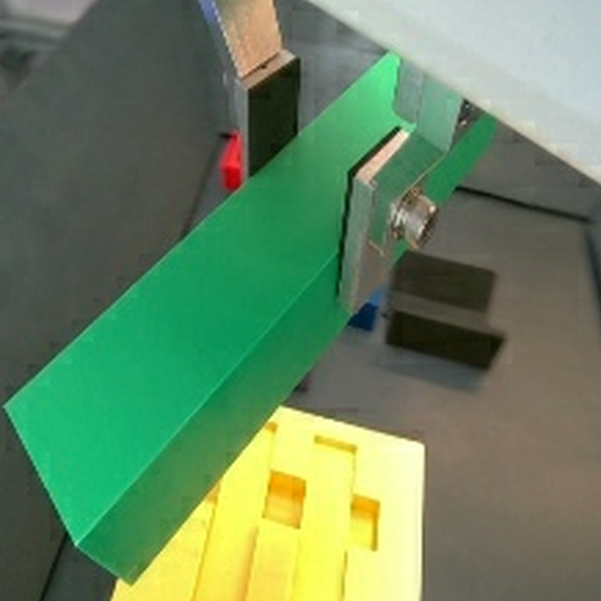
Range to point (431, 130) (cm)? 11.6
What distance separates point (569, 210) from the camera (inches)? 24.5
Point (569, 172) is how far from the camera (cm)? 66.2
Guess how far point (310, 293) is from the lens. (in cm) 13.6
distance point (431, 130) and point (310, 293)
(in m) 0.049
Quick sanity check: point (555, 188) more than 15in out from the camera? yes
